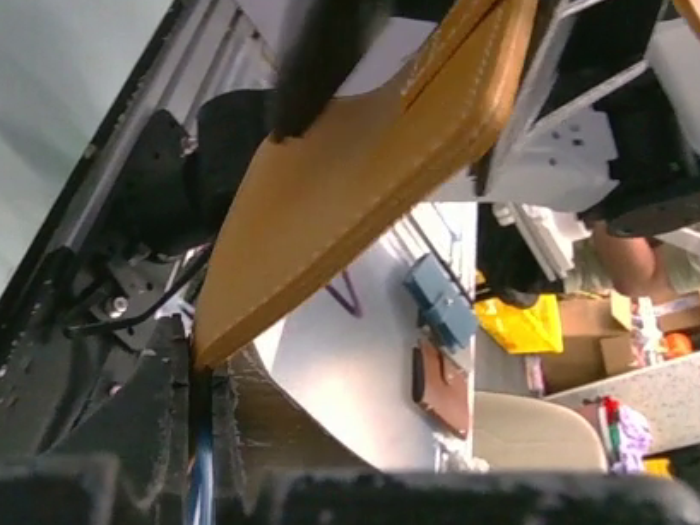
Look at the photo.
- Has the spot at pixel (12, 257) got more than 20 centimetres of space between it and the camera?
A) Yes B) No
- A
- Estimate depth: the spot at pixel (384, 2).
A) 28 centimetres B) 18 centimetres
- B
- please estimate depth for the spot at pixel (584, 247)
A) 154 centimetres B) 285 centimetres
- A
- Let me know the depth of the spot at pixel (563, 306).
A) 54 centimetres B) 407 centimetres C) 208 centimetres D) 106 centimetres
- B
